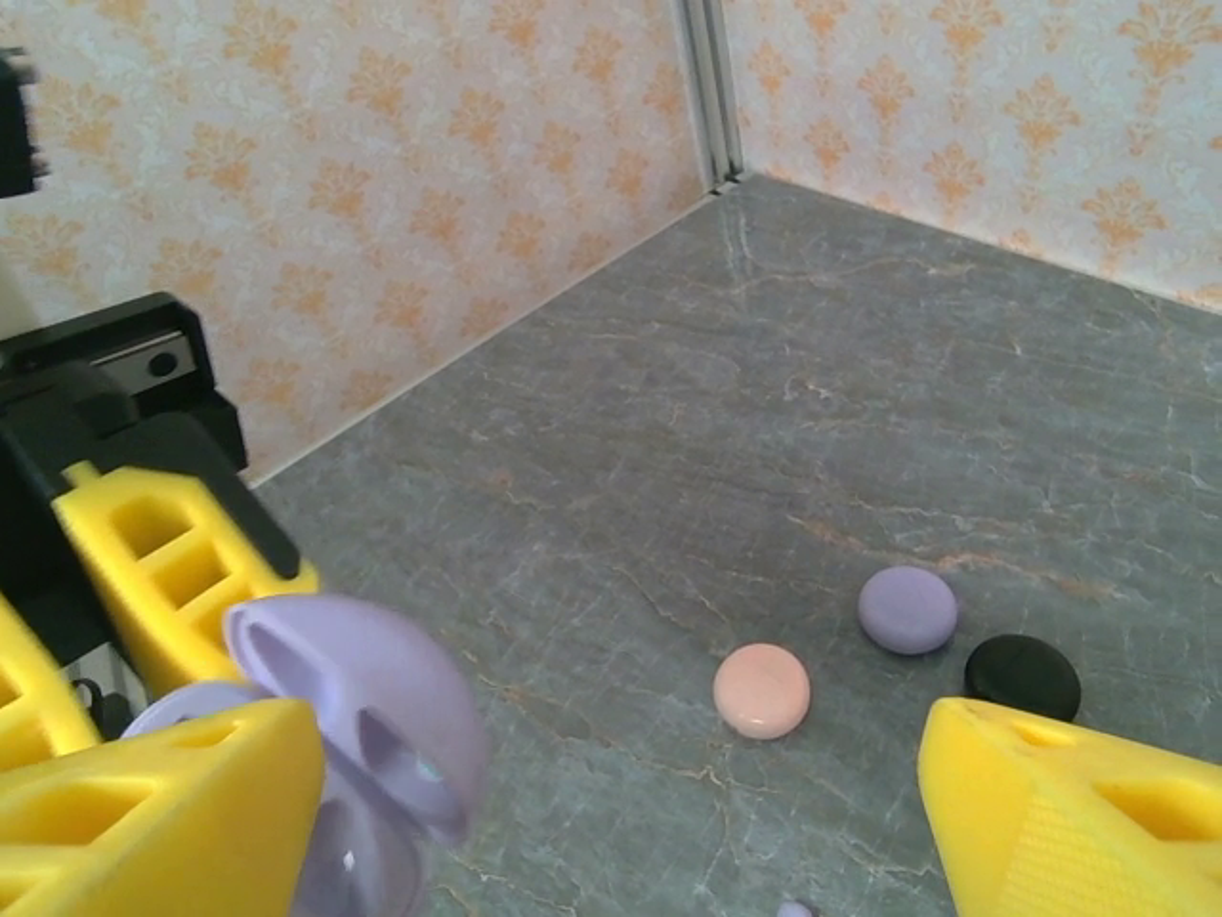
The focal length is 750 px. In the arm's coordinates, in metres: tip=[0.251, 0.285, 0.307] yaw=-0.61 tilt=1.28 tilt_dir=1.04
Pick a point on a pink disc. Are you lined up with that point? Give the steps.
Pink disc: at (762, 690)
Where the gripper would land, going straight down: below the image
Error right in the image ≈ 0.007 m
Error up in the image ≈ 0.149 m
Image right, in the arm's axes = (cos(yaw), sin(yaw)) = (cos(-0.61), sin(-0.61)) = (0.820, -0.573)
Image up, in the arm's axes = (-sin(yaw), cos(yaw)) = (0.573, 0.820)
Move = error right · image right + error up · image up = 0.007 · (0.820, -0.573) + 0.149 · (0.573, 0.820) = (0.091, 0.118) m
Target = tip + move = (0.251, 0.285) + (0.091, 0.118) = (0.342, 0.403) m
Length of the move = √(0.091² + 0.118²) = 0.149 m
Lined up (within 0.02 m)? 0.149 ≥ 0.02, so no
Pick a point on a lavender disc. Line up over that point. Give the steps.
Lavender disc: at (907, 610)
Where the gripper would land, going straight down: below the image
Error right in the image ≈ 0.087 m
Error up in the image ≈ 0.183 m
Image right, in the arm's axes = (cos(yaw), sin(yaw)) = (cos(-0.61), sin(-0.61)) = (0.820, -0.573)
Image up, in the arm's axes = (-sin(yaw), cos(yaw)) = (0.573, 0.820)
Move = error right · image right + error up · image up = 0.087 · (0.820, -0.573) + 0.183 · (0.573, 0.820) = (0.176, 0.100) m
Target = tip + move = (0.251, 0.285) + (0.176, 0.100) = (0.427, 0.385) m
Length of the move = √(0.176² + 0.100²) = 0.202 m
Lined up before moving (within 0.02 m)? 0.202 ≥ 0.02, so no
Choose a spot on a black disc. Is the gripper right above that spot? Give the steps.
Black disc: at (1022, 675)
Where the gripper would land, going straight down: below the image
Error right in the image ≈ 0.128 m
Error up in the image ≈ 0.141 m
Image right, in the arm's axes = (cos(yaw), sin(yaw)) = (cos(-0.61), sin(-0.61)) = (0.820, -0.573)
Image up, in the arm's axes = (-sin(yaw), cos(yaw)) = (0.573, 0.820)
Move = error right · image right + error up · image up = 0.128 · (0.820, -0.573) + 0.141 · (0.573, 0.820) = (0.186, 0.042) m
Target = tip + move = (0.251, 0.285) + (0.186, 0.042) = (0.437, 0.327) m
Length of the move = √(0.186² + 0.042²) = 0.191 m
Lined up (within 0.02 m)? 0.191 ≥ 0.02, so no
